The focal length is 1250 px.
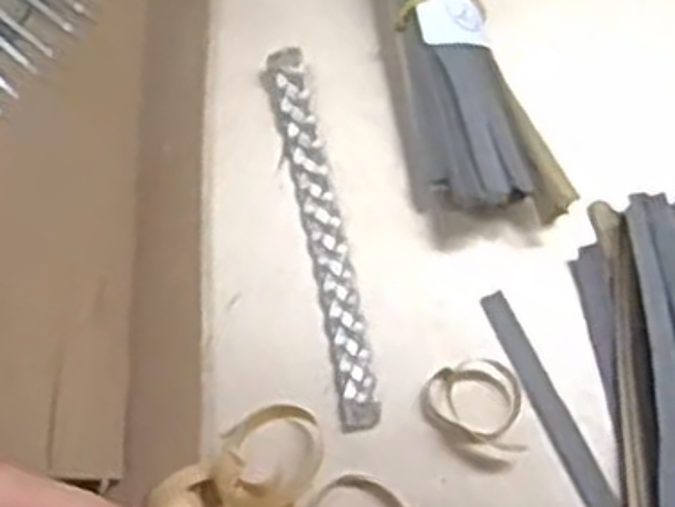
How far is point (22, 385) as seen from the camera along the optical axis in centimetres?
35.2

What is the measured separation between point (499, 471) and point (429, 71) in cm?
14.0

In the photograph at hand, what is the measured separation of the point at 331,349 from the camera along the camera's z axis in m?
0.44

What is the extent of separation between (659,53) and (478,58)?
8.2cm

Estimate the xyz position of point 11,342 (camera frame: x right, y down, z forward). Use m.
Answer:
(-0.092, 0.025, 0.350)

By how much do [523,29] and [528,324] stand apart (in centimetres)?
11.2

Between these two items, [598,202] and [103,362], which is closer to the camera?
[103,362]

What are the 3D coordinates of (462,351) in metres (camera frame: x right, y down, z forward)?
(0.043, 0.034, 0.439)

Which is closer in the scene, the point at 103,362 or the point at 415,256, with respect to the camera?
the point at 103,362

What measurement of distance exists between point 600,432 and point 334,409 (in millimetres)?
92

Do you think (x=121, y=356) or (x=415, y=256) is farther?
(x=415, y=256)

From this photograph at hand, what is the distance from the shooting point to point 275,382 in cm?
43.5

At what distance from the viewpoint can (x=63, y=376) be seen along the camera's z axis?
36.9 cm

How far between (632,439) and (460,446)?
0.06 m

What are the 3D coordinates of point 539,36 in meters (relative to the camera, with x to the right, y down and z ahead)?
(0.076, -0.081, 0.473)

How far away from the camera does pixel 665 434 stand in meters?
0.42

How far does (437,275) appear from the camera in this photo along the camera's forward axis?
44.8 centimetres

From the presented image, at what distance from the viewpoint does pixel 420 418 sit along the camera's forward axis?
1.432ft

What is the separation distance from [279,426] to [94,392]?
7.1 cm

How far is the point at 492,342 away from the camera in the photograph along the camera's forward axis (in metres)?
0.44

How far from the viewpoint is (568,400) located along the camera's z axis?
0.44 m
